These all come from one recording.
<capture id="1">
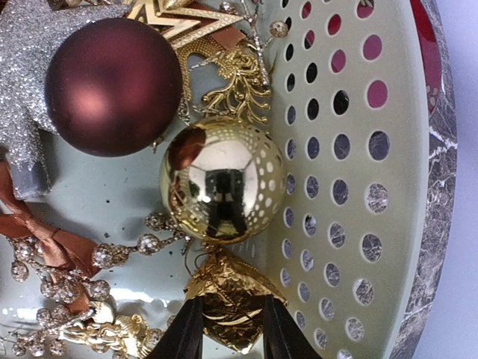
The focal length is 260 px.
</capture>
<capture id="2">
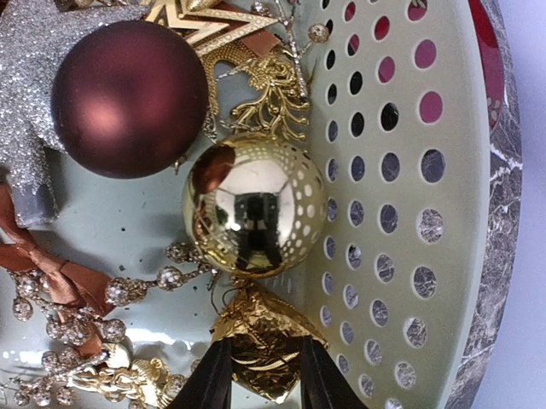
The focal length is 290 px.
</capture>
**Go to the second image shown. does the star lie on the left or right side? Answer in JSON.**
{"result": "left"}

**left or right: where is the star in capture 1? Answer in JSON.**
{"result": "left"}

